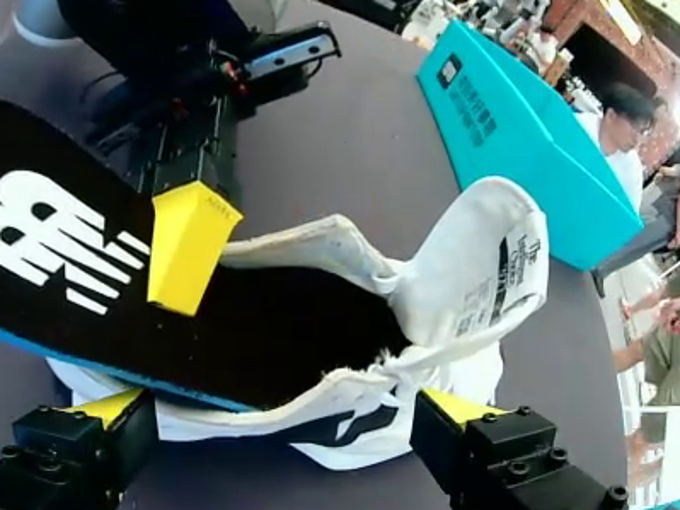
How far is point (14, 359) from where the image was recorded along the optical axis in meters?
0.140

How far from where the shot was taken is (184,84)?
0.403ft

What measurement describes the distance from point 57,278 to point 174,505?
159mm

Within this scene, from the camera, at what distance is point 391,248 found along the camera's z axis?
32.3 centimetres

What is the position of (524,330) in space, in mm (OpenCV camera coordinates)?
(207, 80, 356)

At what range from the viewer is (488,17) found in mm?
3735

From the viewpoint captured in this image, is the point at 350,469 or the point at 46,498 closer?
the point at 46,498

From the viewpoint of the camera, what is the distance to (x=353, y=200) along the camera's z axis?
335mm

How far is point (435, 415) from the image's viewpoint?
9.8cm

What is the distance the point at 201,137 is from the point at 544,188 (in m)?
0.379

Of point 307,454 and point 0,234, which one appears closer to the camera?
point 0,234

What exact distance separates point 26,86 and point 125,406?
377mm

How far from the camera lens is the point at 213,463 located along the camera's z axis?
0.171 meters

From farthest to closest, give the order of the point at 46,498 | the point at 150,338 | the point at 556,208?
1. the point at 556,208
2. the point at 150,338
3. the point at 46,498

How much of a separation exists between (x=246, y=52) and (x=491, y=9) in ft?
17.098

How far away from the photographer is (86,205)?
0.251ft

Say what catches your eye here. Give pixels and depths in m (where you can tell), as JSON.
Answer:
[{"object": "shoe", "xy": [467, 272]}, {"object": "insole", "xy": [43, 261], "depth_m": 0.061}]

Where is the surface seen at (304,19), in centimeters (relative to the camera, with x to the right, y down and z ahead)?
(-5.1, -44.1, 56.7)
